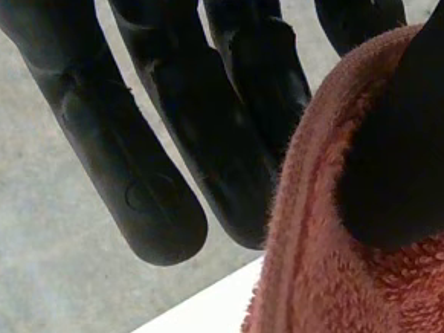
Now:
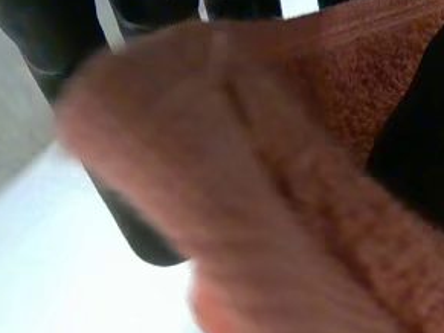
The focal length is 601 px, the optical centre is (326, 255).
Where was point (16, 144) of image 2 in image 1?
[137, 304]
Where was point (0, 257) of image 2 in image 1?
out of view
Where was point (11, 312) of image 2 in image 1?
out of view
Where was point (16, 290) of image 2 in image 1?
out of view
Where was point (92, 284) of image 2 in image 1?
out of view
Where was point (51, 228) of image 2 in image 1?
out of view
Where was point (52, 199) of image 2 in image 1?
out of view
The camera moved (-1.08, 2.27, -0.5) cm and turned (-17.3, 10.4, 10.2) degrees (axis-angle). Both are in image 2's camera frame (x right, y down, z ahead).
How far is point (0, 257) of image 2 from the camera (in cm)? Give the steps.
Match in image 1: out of view, so can't triangulate
Depth by eye ≈ 51.6 cm
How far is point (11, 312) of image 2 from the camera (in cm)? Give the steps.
Match in image 1: out of view, so can't triangulate
Depth by eye ≈ 43.6 cm
